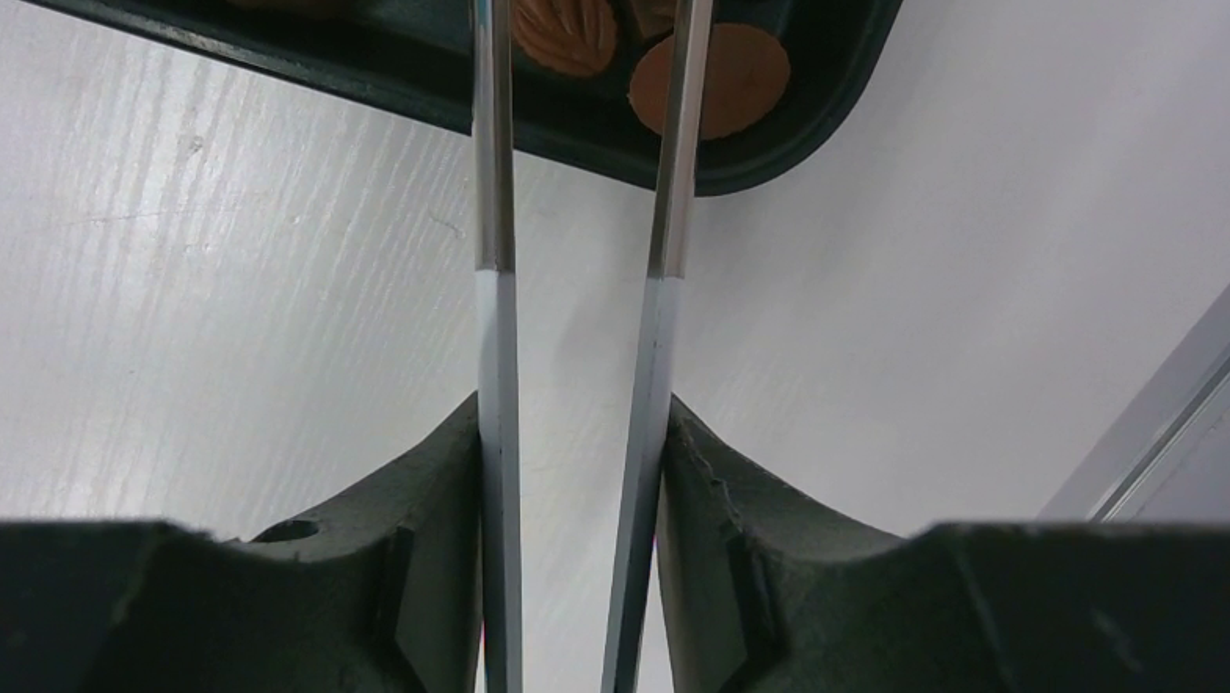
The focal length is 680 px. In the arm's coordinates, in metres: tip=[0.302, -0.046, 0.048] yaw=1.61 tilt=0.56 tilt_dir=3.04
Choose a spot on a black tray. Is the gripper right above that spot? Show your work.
Black tray: pixel (386, 60)
Going straight down, the gripper lands at: (561, 337)
Gap right in the picture: about -0.038 m
Gap up in the picture: about 0.072 m
Picture right, in the arm's axes = (cos(yaw), sin(yaw)) = (cos(1.61), sin(1.61)) = (-0.039, 0.999)
Picture up, in the arm's axes = (-sin(yaw), cos(yaw)) = (-0.999, -0.039)
Move = gap right * picture right + gap up * picture up = -0.038 * (-0.039, 0.999) + 0.072 * (-0.999, -0.039) = (-0.070, -0.041) m
Target = tip + move = (0.302, -0.046) + (-0.070, -0.041) = (0.232, -0.087) m
Distance to move = sqrt((-0.070)^2 + (-0.041)^2) = 0.081 m
Lined up (within 0.02 m)? 0.081 >= 0.02, so no
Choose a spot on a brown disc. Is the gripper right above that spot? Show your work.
Brown disc: pixel (746, 80)
Going straight down, the gripper lands at: (561, 337)
Gap right in the picture: about 0.042 m
Gap up in the picture: about 0.067 m
Picture right, in the arm's axes = (cos(yaw), sin(yaw)) = (cos(1.61), sin(1.61)) = (-0.039, 0.999)
Picture up, in the arm's axes = (-sin(yaw), cos(yaw)) = (-0.999, -0.039)
Move = gap right * picture right + gap up * picture up = 0.042 * (-0.039, 0.999) + 0.067 * (-0.999, -0.039) = (-0.069, 0.039) m
Target = tip + move = (0.302, -0.046) + (-0.069, 0.039) = (0.233, -0.007) m
Distance to move = sqrt((-0.069)^2 + 0.039^2) = 0.079 m
Lined up (within 0.02 m)? 0.079 >= 0.02, so no
